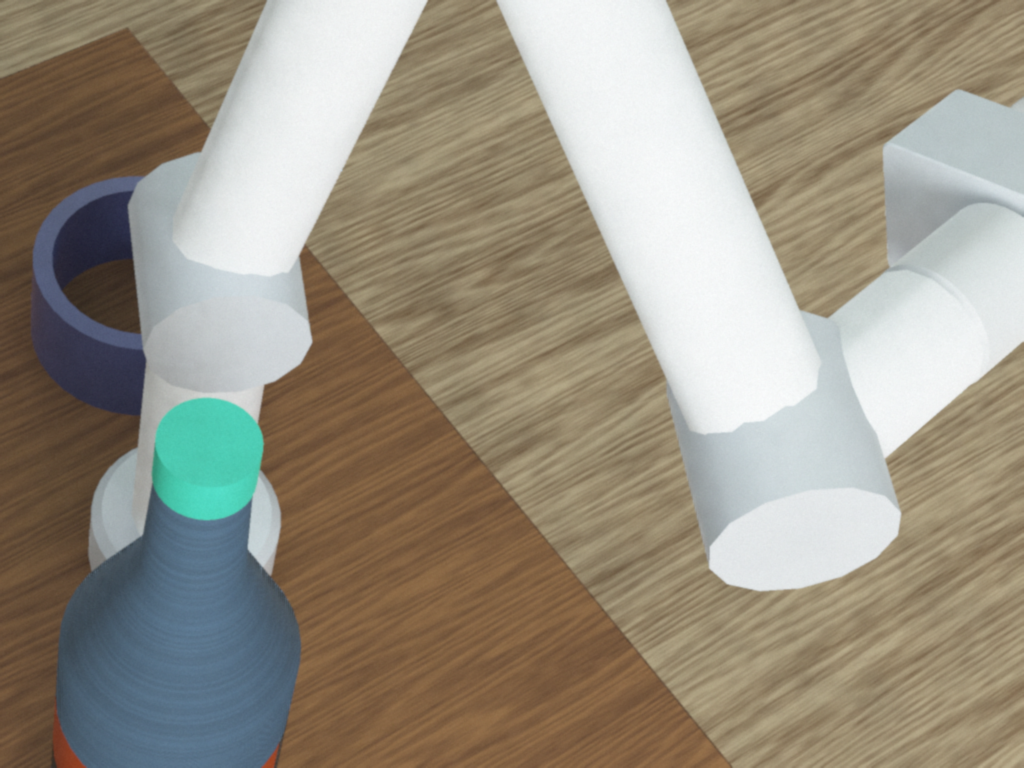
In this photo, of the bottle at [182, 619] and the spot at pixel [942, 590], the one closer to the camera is the bottle at [182, 619].
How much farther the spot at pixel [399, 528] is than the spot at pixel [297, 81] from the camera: 283 millimetres.
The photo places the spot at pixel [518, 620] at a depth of 1022 millimetres.
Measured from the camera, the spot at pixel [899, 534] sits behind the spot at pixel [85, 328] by 1078 millimetres.
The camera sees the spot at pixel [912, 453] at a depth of 2139 millimetres.
